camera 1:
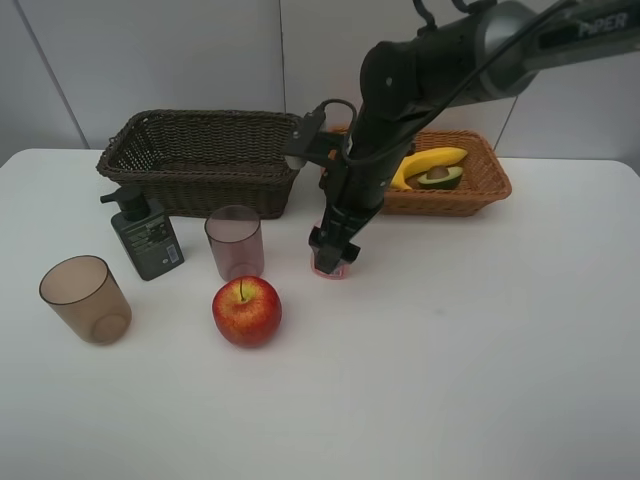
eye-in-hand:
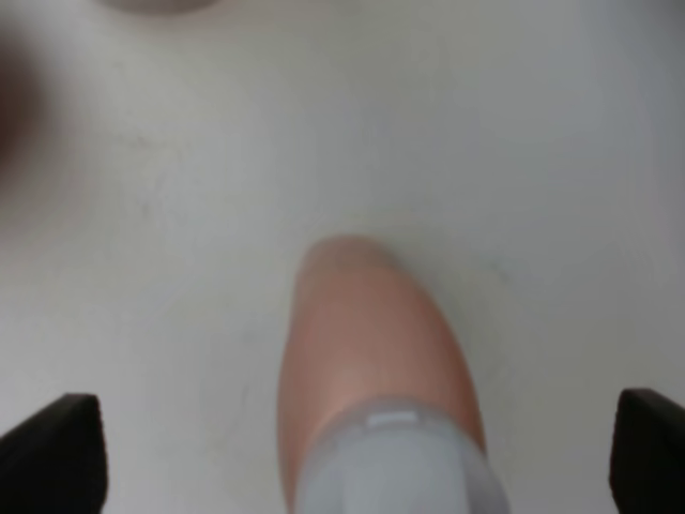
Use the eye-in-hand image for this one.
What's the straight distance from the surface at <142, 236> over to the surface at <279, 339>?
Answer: 5.0 centimetres
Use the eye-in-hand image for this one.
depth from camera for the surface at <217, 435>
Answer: 19.5 centimetres
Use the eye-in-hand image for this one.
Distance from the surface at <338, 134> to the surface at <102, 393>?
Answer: 10.3 centimetres
